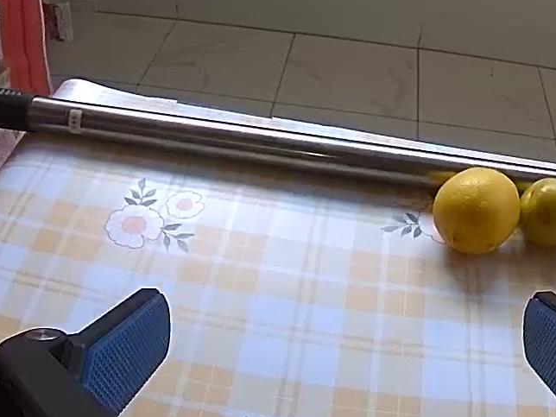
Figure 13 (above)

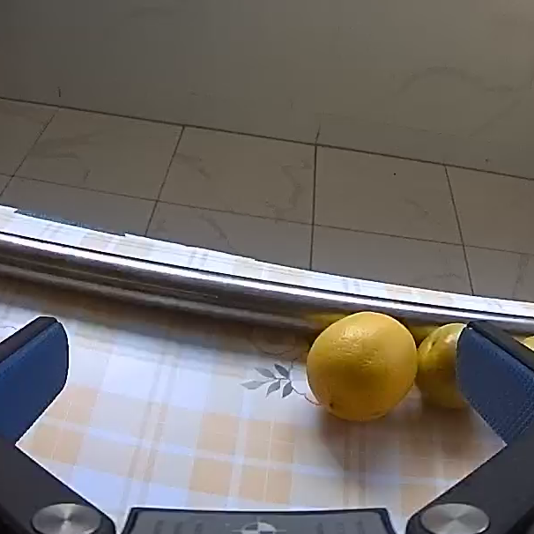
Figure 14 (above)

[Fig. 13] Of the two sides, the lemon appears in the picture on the right.
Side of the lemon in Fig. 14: right.
